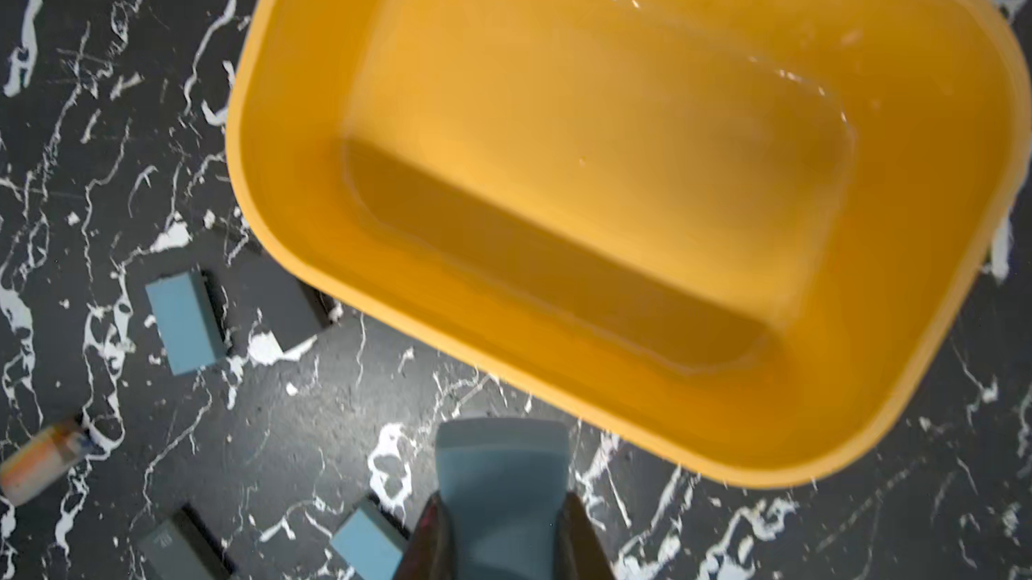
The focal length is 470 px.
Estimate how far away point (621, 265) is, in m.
0.21
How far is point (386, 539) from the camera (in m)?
0.23
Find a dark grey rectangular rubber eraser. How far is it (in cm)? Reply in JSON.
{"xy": [179, 553], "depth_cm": 24.0}
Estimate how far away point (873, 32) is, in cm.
16.8
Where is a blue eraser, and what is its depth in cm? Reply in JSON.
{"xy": [179, 299], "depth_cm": 22.8}
